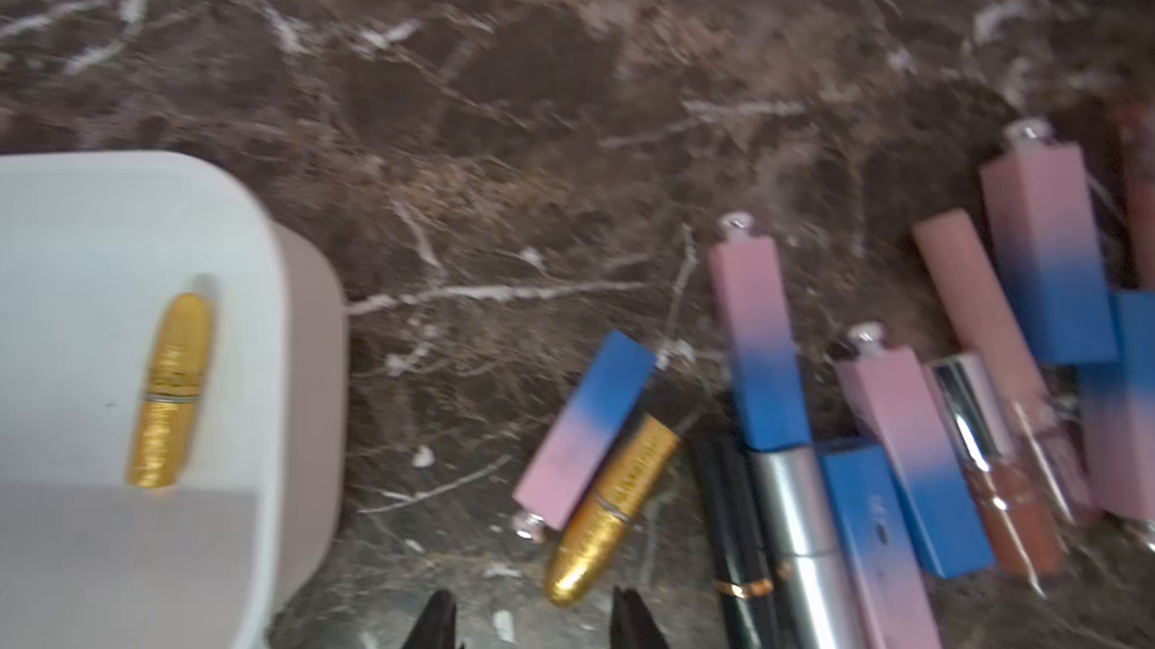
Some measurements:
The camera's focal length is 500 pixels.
**Question:** Assuming the silver tube @ (802,554) stays put, should the pink-blue square tube @ (581,432) be carried down or up in the picture to reach it?
**Answer:** down

**Question:** To bring the black tube @ (743,568) over to the pink-blue square tube @ (581,432), does the robot need to move it down or up in the image?
**Answer:** up

**Question:** Does the pink-blue square tube @ (581,432) exceed the width that fits between gripper fingers opened to 0.009 m? Write 1 for yes and 0 for no.
**Answer:** 1

**Question:** Which horizontal direction in the frame leads the pink-blue square tube @ (581,432) to the silver tube @ (802,554)?
**Answer:** right

